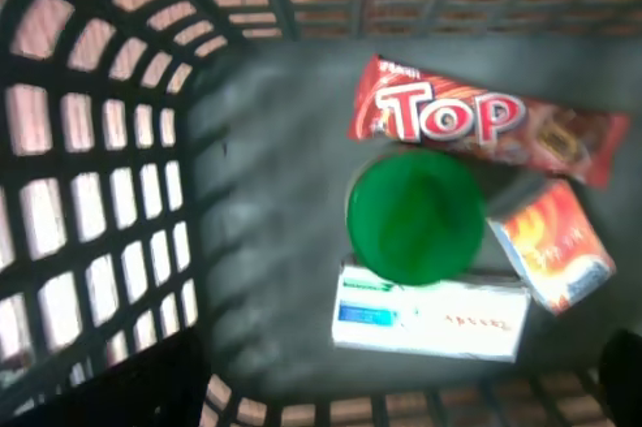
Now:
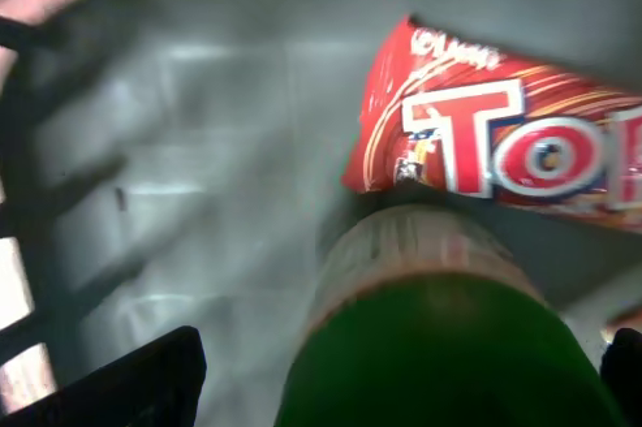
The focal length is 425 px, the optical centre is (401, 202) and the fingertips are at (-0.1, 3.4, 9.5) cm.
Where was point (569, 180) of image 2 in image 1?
[457, 130]
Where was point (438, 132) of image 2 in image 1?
[392, 107]
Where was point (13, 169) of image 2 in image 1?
[179, 128]
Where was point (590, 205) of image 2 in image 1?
[468, 142]
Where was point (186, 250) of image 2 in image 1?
[258, 178]
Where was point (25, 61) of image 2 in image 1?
[194, 75]
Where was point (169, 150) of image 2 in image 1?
[252, 124]
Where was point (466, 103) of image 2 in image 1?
[405, 93]
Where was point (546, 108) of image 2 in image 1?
[442, 95]
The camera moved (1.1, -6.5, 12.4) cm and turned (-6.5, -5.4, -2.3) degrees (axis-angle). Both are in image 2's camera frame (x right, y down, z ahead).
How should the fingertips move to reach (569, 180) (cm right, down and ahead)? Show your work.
In image 1: (457, 130)
Lens distortion: small
With the camera's turn undone = (457, 130) rotated by (6.5, 5.4, 2.3) degrees = (504, 81)
Parallax in y = 81 - 180 = -99 px
Pixels from centre = 81 - 202 = -121 px
Depth = (focal length * move down - pixels from centre * move ahead) / parallax = (425 * (-6.5) - (-121) * 12.4) / (-99) = (-2762.5 - (-1500.4)) / (-99) = -1262.1 / (-99) = 12.7 cm
Right of the camera = (x - centre x) * depth / focal length = (569 - 401) * 12.7 / 425 = 5.0 cm
Down from the camera = (y - centre y) * depth / focal length = (180 - 202) * 12.7 / 425 = -0.7 cm
Offset = (right, down, depth) - fingertips = (5.0, -0.7, 12.7) - (-0.1, 3.4, 9.5) = (5.1, -4.1, 3.2) cm
Between the fingers? no
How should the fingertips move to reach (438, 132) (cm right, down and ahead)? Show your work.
In image 1: (392, 107)
Lens distortion: small
With the camera's turn undone = (392, 107) rotated by (6.5, 5.4, 2.3) degrees = (437, 55)
Parallax in y = 55 - 132 = -77 px
Pixels from centre = 55 - 202 = -147 px
Depth = (focal length * move down - pixels from centre * move ahead) / parallax = (425 * (-6.5) - (-147) * 12.4) / (-77) = (-2762.5 - (-1822.8)) / (-77) = -939.7 / (-77) = 12.2 cm
Right of the camera = (x - centre x) * depth / focal length = (438 - 401) * 12.2 / 425 = 1.1 cm
Down from the camera = (y - centre y) * depth / focal length = (132 - 202) * 12.2 / 425 = -2.0 cm
Offset = (right, down, depth) - fingertips = (1.1, -2.0, 12.2) - (-0.1, 3.4, 9.5) = (1.2, -5.4, 2.7) cm
Between the fingers? no
